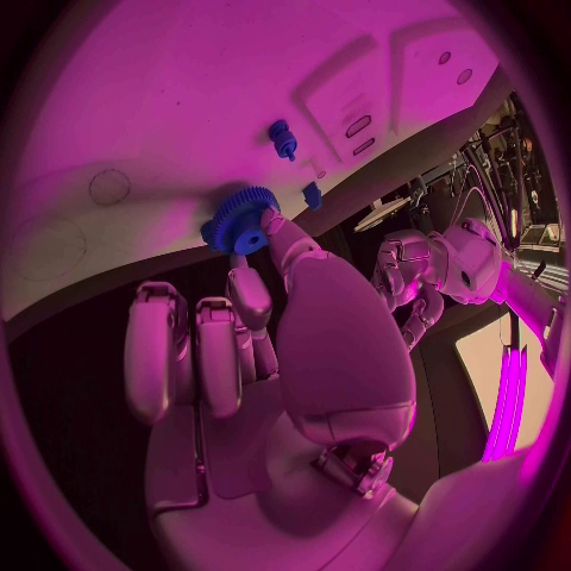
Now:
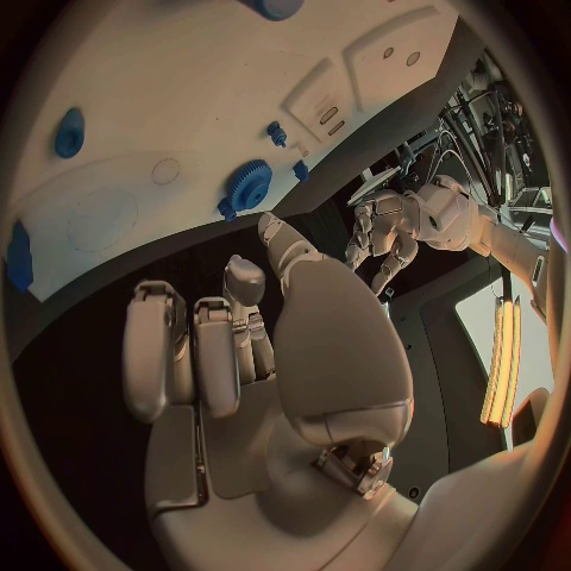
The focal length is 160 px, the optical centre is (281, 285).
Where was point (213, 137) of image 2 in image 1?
[176, 134]
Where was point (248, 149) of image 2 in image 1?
[238, 158]
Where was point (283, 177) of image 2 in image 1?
[289, 200]
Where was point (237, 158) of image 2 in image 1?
[222, 170]
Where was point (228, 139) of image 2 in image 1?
[205, 140]
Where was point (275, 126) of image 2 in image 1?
[281, 127]
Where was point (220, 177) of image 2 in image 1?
[199, 195]
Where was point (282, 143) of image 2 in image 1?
[290, 154]
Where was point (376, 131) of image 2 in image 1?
[401, 159]
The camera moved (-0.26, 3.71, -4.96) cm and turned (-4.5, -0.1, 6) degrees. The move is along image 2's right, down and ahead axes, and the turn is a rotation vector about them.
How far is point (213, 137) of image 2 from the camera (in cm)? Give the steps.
In image 1: (176, 134)
Lens distortion: too large to triangulate
Estimated depth: about 9.9 cm
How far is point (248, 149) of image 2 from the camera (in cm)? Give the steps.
In image 1: (238, 158)
Lens distortion: too large to triangulate
Estimated depth: about 13.8 cm
